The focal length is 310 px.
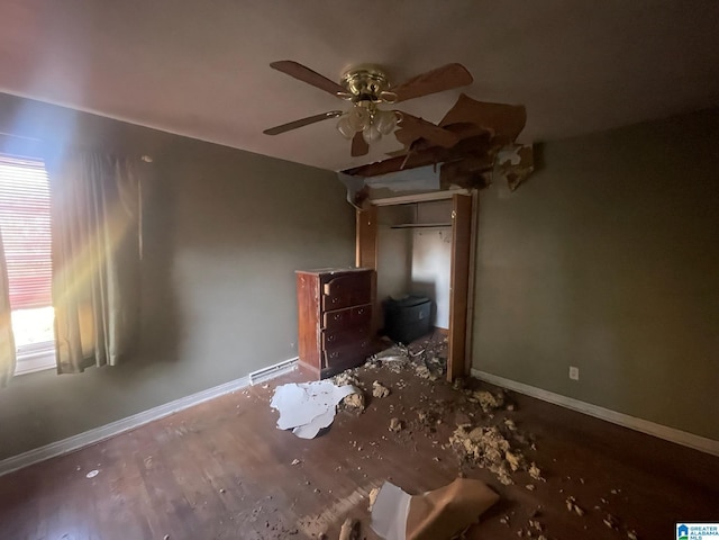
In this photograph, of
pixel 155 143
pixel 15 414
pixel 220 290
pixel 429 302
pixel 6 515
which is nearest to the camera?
pixel 6 515

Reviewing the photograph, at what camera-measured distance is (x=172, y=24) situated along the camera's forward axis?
1247 millimetres

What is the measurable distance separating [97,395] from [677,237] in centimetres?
424

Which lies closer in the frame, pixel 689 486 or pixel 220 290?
pixel 689 486

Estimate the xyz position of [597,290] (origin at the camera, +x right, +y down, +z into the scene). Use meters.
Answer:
(1.92, 0.17, 2.51)

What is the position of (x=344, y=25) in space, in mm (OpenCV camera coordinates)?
(-61, -990, 1256)

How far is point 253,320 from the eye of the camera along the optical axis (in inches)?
122

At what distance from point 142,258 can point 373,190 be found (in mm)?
2597

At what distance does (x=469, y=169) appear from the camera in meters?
3.10

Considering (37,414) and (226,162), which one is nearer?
(37,414)

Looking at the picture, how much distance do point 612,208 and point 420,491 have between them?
96.2 inches

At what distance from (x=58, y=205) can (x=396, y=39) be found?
2.23 metres

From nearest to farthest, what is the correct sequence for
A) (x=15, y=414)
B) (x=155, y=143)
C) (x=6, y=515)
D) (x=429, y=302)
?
(x=6, y=515) < (x=15, y=414) < (x=155, y=143) < (x=429, y=302)

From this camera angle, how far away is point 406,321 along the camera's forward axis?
4.23 metres

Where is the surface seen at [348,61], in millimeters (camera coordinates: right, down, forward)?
(-51, -1006, 1495)

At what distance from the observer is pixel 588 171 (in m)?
2.48

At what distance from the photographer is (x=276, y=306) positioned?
331 cm

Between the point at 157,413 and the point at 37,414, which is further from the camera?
the point at 157,413

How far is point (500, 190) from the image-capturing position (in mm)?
2973

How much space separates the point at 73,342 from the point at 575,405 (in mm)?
3820

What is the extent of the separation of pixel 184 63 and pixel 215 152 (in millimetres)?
1272

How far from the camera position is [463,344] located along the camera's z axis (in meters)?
3.25

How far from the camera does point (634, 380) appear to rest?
2367 millimetres
